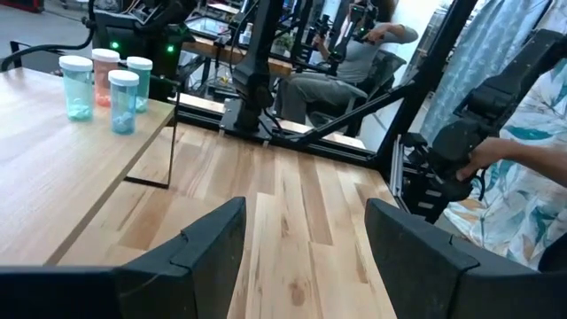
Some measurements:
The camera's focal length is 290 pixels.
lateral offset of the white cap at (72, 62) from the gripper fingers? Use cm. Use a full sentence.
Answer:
Seen from the wrist camera, the white cap at (72, 62) is offset from the fingertips by 22 cm to the left.
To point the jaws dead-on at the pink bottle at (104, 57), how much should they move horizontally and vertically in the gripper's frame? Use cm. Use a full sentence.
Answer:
To line the gripper up with the pink bottle at (104, 57) in its own frame, it should move 21 cm to the left and 6 cm up.
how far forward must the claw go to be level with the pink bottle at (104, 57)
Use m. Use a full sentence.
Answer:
The gripper's remaining advance to be level with the pink bottle at (104, 57) is 0.24 m.
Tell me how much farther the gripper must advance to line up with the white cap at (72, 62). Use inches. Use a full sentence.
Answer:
The axial distance from the jaws to the white cap at (72, 62) is 8 in.
